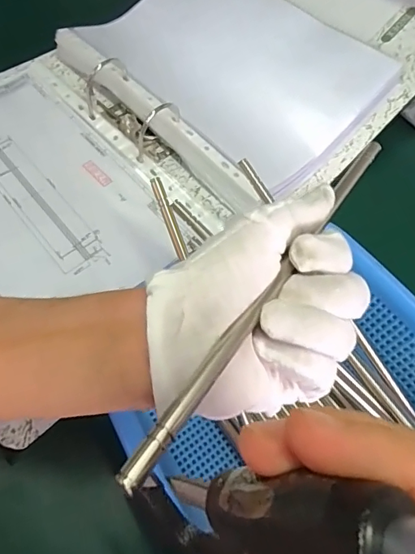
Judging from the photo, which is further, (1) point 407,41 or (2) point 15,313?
(1) point 407,41

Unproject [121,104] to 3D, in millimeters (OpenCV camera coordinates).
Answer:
(-94, -187, 458)

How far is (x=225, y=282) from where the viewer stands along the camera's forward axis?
0.623ft

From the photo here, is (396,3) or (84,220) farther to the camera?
(396,3)

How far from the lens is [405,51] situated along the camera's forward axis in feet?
1.53

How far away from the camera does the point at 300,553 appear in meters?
0.13

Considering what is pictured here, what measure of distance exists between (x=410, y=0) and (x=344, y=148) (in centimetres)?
18.9

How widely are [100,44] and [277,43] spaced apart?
0.20 m

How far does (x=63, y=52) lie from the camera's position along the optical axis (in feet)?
1.52

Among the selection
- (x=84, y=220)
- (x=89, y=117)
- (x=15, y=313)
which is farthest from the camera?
(x=89, y=117)

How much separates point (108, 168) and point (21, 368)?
238 millimetres

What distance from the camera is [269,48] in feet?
1.47

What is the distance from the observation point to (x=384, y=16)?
1.557 feet

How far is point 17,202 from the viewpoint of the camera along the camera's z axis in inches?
15.28

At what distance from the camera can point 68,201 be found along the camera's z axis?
1.305ft

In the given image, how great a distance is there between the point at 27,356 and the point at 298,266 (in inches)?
5.41

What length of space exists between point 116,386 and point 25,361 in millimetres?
54

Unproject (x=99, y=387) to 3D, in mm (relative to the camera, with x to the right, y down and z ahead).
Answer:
(-50, 47, 214)

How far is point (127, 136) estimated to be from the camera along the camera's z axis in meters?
0.44

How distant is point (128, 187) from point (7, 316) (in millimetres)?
206

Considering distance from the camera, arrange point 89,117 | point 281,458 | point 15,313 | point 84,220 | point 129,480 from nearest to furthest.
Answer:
1. point 281,458
2. point 129,480
3. point 15,313
4. point 84,220
5. point 89,117

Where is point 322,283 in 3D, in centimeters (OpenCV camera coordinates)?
(4.9, 0.0, 21.3)

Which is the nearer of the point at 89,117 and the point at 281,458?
the point at 281,458
